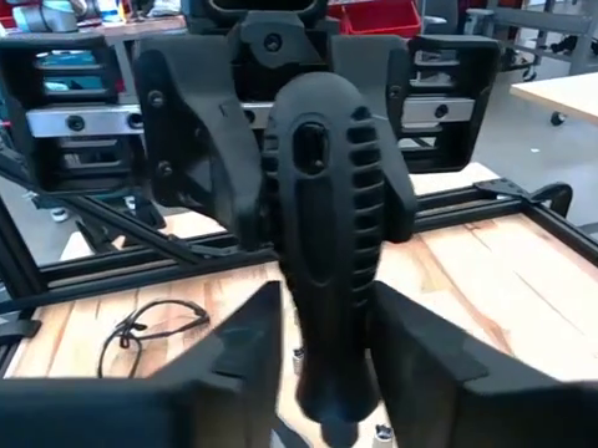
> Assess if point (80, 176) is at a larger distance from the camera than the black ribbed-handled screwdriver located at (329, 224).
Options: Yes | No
Yes
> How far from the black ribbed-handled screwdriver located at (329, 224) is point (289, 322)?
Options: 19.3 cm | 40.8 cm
40.8 cm
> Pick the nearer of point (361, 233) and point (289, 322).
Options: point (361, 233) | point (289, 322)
point (361, 233)
